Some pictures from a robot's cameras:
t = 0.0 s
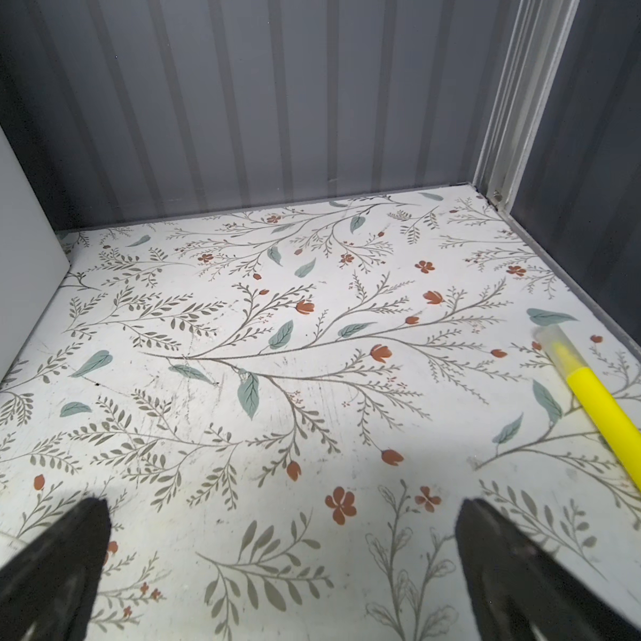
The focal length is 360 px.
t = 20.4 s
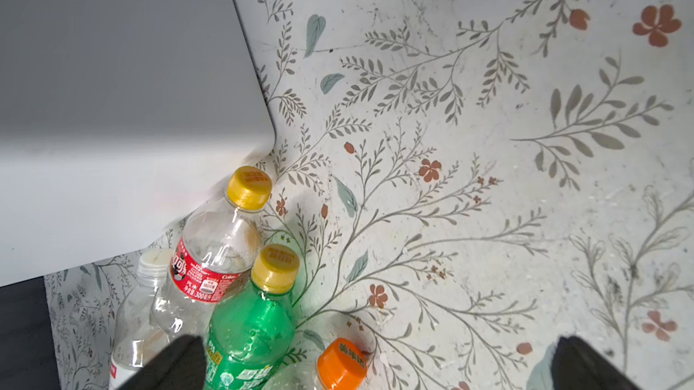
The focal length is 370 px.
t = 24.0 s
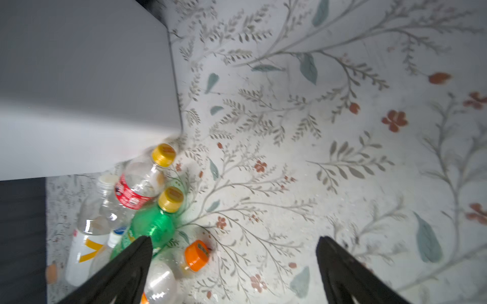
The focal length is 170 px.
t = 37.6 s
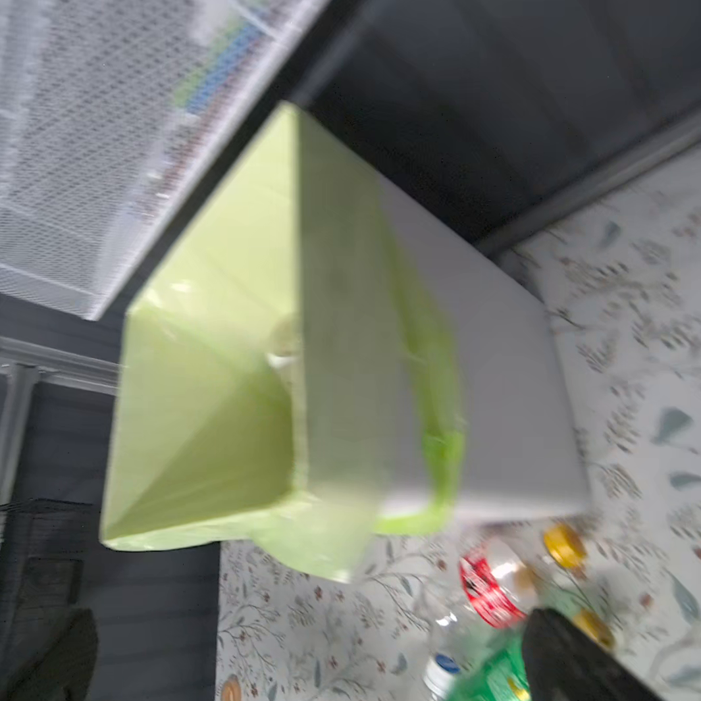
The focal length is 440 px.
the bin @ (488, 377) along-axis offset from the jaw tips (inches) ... 8.3
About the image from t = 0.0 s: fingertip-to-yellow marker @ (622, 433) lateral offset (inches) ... right 7.2
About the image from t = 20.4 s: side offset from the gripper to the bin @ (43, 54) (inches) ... left 6.7
